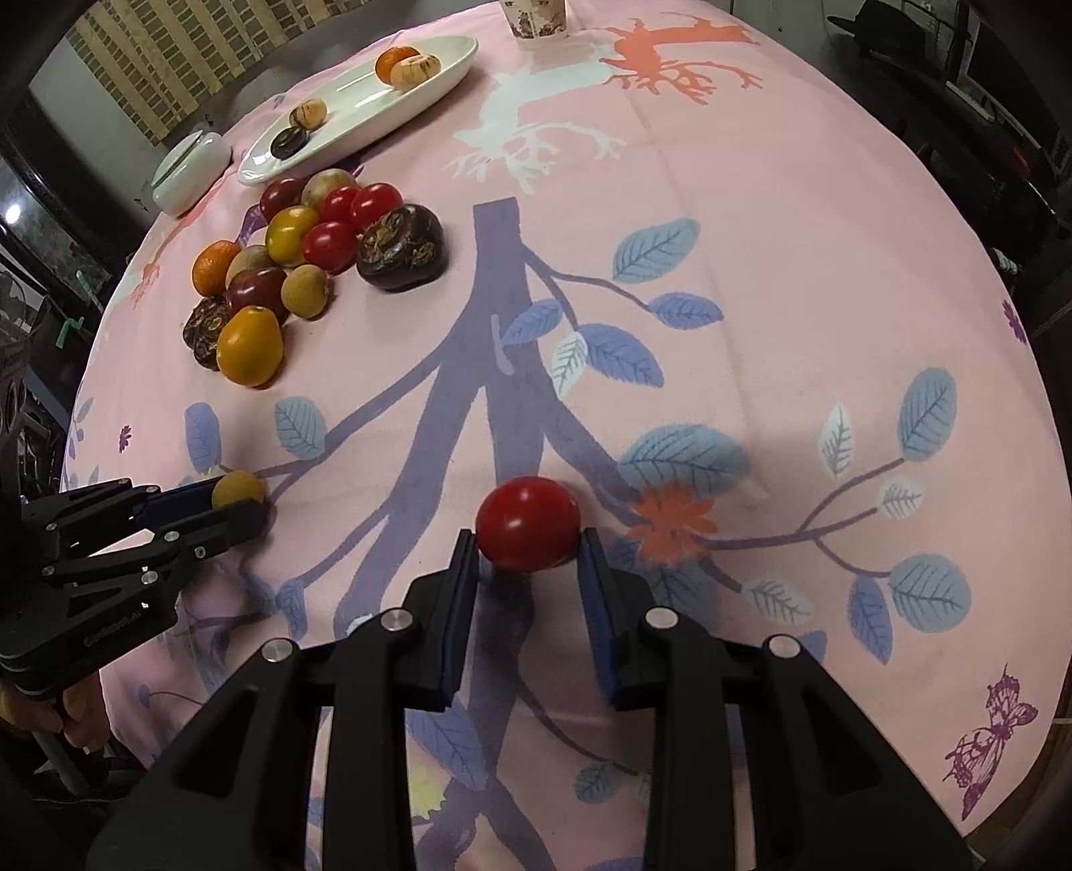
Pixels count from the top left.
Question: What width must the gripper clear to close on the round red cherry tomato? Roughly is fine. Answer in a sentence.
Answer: I'd put it at 3 cm.

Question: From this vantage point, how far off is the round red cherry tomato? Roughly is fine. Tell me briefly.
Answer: 11 cm, roughly.

